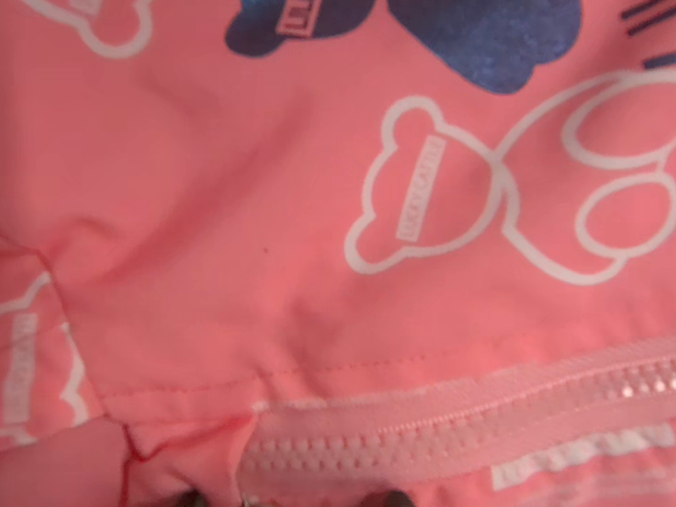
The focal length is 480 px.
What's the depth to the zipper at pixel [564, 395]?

4.0 inches

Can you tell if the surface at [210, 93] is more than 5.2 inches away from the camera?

no

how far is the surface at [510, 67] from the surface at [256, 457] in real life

3.4 inches

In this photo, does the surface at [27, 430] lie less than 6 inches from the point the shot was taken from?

yes

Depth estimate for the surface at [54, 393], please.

3.3 inches

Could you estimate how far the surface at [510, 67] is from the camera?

3.8 inches

